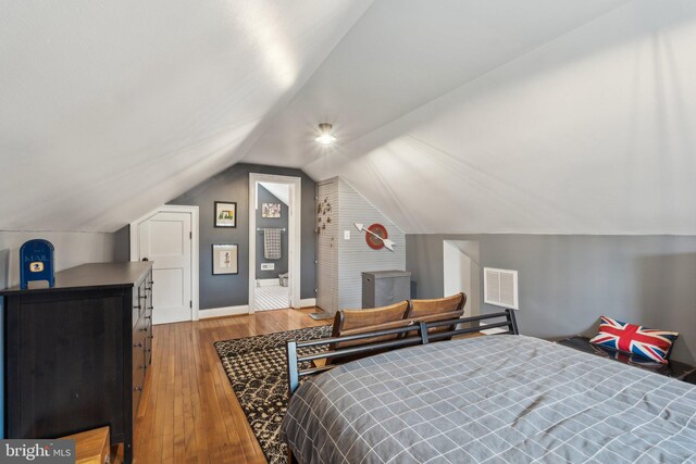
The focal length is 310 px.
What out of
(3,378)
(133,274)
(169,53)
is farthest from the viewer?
(133,274)

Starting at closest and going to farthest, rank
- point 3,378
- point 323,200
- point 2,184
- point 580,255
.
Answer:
1. point 2,184
2. point 3,378
3. point 580,255
4. point 323,200

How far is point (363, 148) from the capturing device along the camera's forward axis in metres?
3.95

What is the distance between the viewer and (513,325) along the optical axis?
215 cm

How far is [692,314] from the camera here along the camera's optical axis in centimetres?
232

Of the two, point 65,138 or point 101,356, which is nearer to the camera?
point 65,138

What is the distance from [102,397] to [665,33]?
3455 millimetres

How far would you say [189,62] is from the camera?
3.45 feet

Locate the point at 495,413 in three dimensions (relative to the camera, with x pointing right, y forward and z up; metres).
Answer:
(0.52, 1.11, -0.64)

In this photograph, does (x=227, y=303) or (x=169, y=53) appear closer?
(x=169, y=53)

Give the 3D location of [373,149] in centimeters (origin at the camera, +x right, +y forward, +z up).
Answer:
(32, 387, 103)

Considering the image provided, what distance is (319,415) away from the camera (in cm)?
122

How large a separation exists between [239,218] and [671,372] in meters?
5.12

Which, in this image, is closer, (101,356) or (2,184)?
(2,184)

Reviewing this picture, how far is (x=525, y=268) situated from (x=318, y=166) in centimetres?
330

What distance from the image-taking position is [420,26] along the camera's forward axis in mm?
1725

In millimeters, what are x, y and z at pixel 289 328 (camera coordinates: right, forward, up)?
(-822, 4402, -1367)

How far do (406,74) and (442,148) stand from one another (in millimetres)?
1034

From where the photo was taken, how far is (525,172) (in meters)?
2.74

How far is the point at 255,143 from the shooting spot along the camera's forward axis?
4.04m

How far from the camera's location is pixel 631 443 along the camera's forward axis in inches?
37.3

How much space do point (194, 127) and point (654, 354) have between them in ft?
11.8

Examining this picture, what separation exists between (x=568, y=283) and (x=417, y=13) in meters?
2.88
